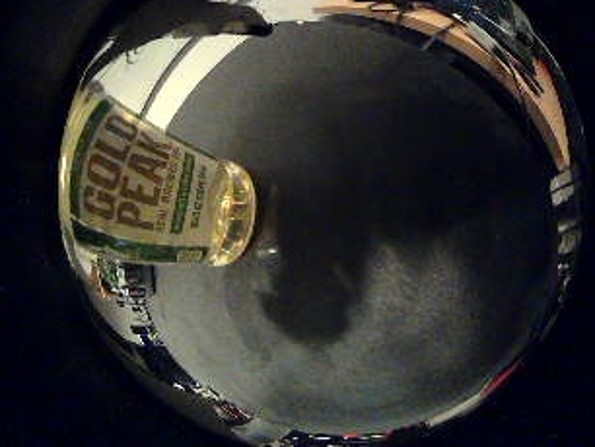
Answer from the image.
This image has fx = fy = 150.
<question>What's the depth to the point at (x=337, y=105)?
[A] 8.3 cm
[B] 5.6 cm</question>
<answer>A</answer>
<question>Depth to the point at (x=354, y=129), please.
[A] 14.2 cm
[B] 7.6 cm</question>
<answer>B</answer>
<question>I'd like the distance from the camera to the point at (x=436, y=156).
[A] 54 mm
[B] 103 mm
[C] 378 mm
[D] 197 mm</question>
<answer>A</answer>
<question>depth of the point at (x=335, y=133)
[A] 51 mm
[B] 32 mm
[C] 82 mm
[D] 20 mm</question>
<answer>C</answer>
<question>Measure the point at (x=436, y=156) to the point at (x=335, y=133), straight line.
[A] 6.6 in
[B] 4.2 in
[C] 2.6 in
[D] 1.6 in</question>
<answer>C</answer>
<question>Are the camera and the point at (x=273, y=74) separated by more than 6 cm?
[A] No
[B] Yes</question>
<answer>B</answer>
